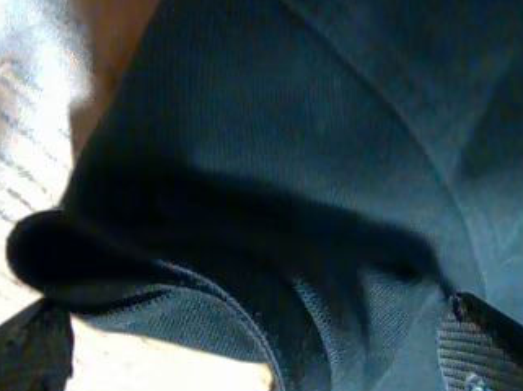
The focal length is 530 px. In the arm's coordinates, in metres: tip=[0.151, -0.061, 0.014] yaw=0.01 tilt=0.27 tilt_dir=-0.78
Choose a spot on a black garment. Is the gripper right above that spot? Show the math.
Black garment: at (442, 108)
Going straight down, the gripper lands at: (242, 281)
Offset right in the image ≈ 0.043 m
Offset up in the image ≈ 0.026 m
Image right, in the arm's axes = (cos(yaw), sin(yaw)) = (cos(0.01), sin(0.01)) = (1.000, 0.010)
Image up, in the arm's axes = (-sin(yaw), cos(yaw)) = (-0.010, 1.000)
Move = offset right × image right + offset up × image up = 0.043 × (1.000, 0.010) + 0.026 × (-0.010, 1.000) = (0.043, 0.026) m
Goal = tip + move = (0.151, -0.061) + (0.043, 0.026) = (0.194, -0.035) m
Length of the move = √(0.043² + 0.026²) = 0.050 m
Lined up (within 0.02 m)? 0.050 ≥ 0.02, so no
